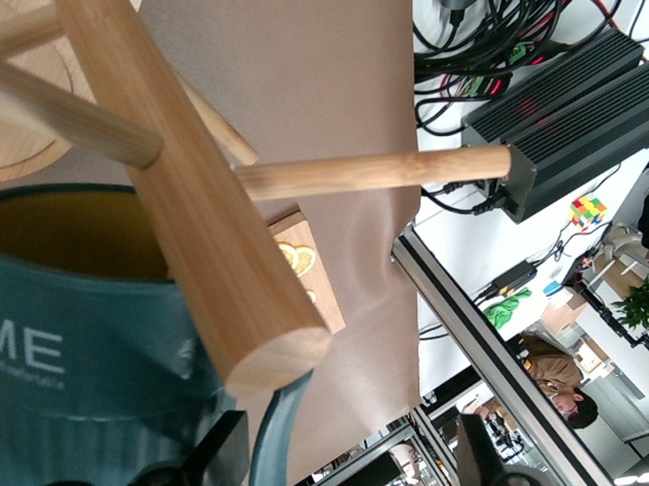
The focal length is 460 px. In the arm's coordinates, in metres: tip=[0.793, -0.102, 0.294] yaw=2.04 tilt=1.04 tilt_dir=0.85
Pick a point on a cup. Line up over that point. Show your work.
Cup: pixel (93, 362)
Spot straight below the gripper: (118, 45)
Offset right in the picture: about -0.047 m
Offset up in the picture: about 0.067 m (measured parallel to the ground, though from here the point appears below the landing spot)
Picture right, in the arm's axes = (cos(yaw), sin(yaw)) = (cos(2.04), sin(2.04)) = (-0.452, 0.892)
Picture up, in the arm's axes = (-sin(yaw), cos(yaw)) = (-0.892, -0.452)
Move = offset right * picture right + offset up * picture up = -0.047 * (-0.452, 0.892) + 0.067 * (-0.892, -0.452) = (-0.039, -0.072) m
Goal = tip + move = (0.793, -0.102) + (-0.039, -0.072) = (0.754, -0.174) m
Length of the move = sqrt((-0.039)^2 + (-0.072)^2) = 0.082 m
Already lined up (within 0.02 m)? 0.082 >= 0.02, so no
